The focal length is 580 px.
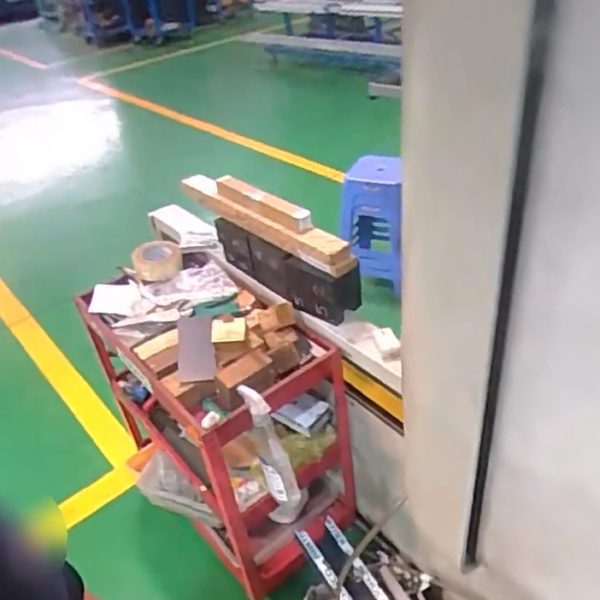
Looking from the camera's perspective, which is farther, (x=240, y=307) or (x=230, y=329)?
(x=240, y=307)

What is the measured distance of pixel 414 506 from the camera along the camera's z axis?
0.260 metres

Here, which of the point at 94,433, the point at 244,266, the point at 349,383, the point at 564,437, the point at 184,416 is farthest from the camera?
the point at 94,433

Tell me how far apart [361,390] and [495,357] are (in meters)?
1.173

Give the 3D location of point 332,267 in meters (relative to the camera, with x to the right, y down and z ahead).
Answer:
(0.071, -0.071, 1.253)

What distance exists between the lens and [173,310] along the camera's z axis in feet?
4.816

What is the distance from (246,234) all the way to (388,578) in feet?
3.123

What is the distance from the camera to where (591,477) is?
178 mm

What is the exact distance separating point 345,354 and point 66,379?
1.673 metres

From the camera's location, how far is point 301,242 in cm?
129.2

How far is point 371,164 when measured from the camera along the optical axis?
2.484m

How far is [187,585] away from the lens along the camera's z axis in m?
1.702

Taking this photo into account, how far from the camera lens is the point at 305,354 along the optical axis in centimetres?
136.6

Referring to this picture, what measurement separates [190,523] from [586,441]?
1.759 metres

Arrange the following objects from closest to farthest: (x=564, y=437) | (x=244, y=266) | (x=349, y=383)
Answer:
(x=564, y=437), (x=349, y=383), (x=244, y=266)

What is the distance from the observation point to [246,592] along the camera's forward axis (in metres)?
1.633

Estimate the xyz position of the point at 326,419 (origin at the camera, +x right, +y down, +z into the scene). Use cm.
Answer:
(6.8, 30.1, 146.0)

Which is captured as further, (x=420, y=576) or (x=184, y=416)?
(x=420, y=576)

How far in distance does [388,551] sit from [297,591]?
0.291 meters

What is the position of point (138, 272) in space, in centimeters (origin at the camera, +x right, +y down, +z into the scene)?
(-44.6, -7.7, 160.4)

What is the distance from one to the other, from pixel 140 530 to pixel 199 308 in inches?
31.38

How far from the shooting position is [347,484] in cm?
183.0
